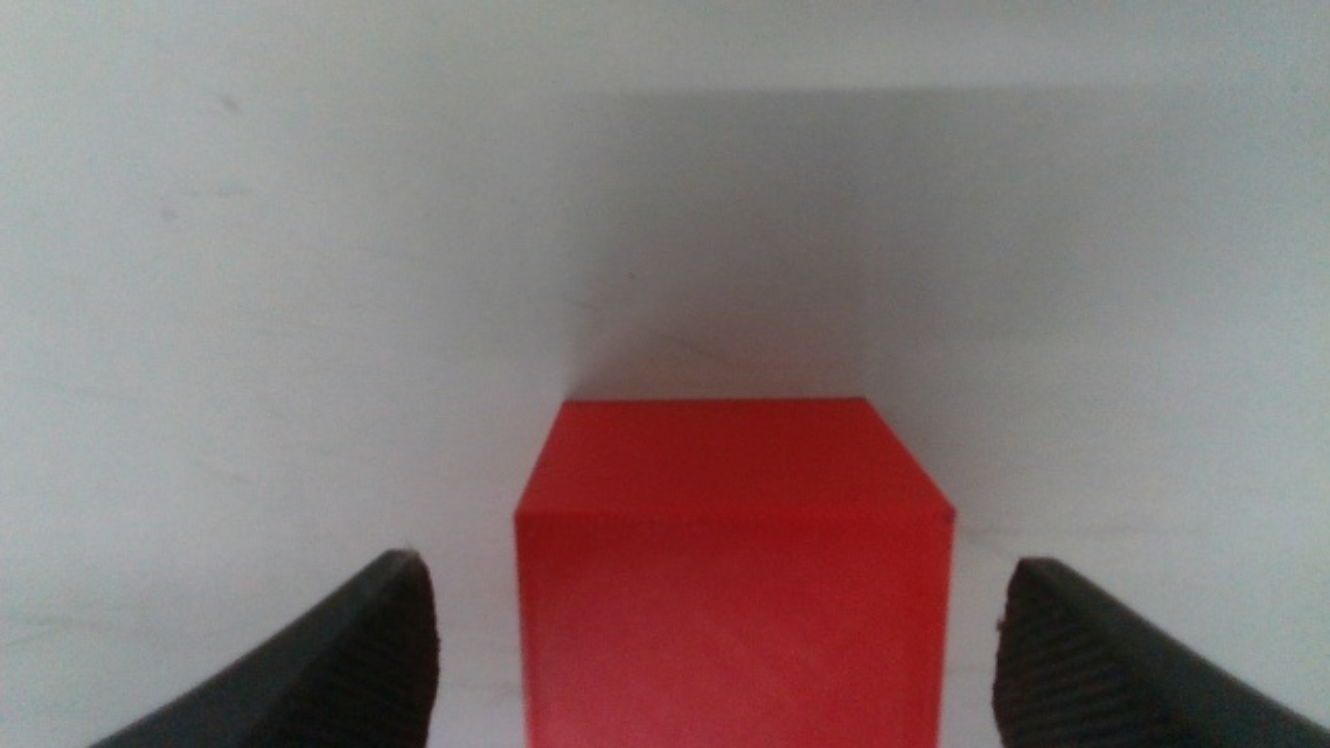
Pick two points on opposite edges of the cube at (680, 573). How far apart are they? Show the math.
Physical span: about 4.9 cm
Endpoints: (518, 573), (950, 573)
Span in the image = 950 - 518 = 432 px
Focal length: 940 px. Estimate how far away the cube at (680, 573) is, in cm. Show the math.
Depth = focal length * physical span / span in the image = 940 * 4.9 / 432 = 10.7 cm
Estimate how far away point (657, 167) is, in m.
0.14
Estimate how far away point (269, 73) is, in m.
0.13
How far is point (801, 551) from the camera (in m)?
0.10
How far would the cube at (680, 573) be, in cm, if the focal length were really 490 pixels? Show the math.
Depth = focal length * physical span / span in the image = 490 * 4.9 / 432 = 5.6 cm
